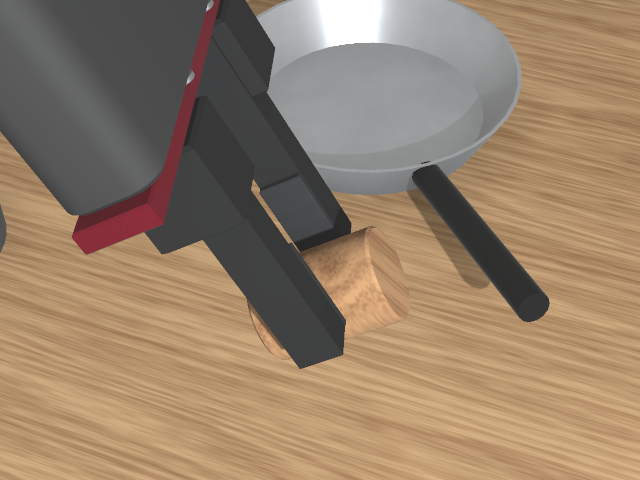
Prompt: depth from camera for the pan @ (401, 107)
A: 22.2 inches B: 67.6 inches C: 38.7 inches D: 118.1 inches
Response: C

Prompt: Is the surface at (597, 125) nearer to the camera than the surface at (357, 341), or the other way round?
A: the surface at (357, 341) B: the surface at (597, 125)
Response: A

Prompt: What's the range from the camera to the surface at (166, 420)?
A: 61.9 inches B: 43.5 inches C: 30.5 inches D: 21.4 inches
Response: C

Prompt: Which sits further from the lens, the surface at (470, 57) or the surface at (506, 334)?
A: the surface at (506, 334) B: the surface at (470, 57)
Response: B

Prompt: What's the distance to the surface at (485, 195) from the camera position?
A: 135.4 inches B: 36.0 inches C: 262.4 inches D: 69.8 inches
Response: B

